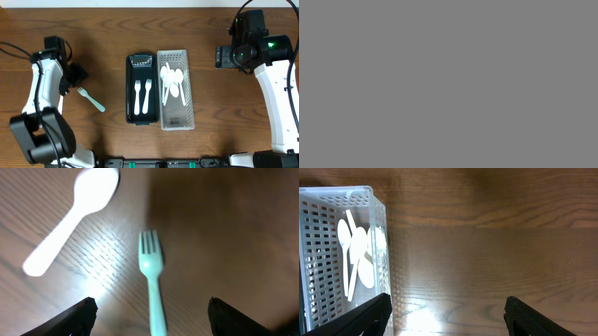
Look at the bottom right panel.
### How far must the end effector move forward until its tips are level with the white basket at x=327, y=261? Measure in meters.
0.188 metres

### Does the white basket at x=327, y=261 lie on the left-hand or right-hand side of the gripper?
Left

